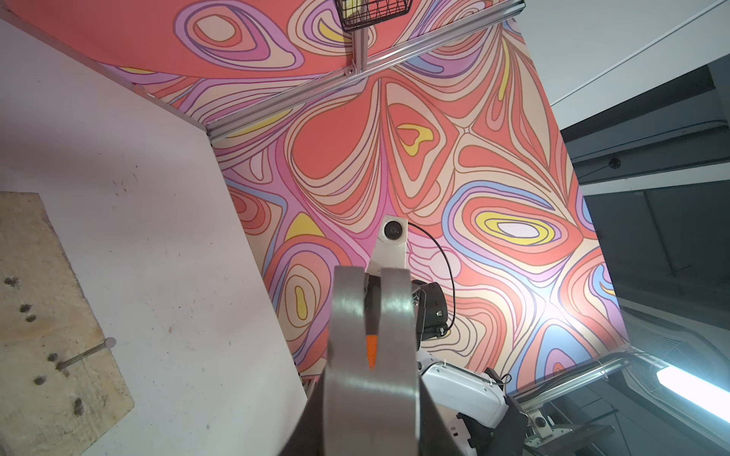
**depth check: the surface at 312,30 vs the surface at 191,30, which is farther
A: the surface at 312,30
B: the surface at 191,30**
A

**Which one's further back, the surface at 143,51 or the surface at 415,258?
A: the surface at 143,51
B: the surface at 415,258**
B

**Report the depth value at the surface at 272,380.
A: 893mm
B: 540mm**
B

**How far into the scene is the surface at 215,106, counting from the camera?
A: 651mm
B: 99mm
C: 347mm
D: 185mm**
A

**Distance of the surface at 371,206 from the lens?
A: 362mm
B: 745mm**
B

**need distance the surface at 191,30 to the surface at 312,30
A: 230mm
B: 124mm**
A

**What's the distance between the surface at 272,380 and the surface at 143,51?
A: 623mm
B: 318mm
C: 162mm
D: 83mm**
A

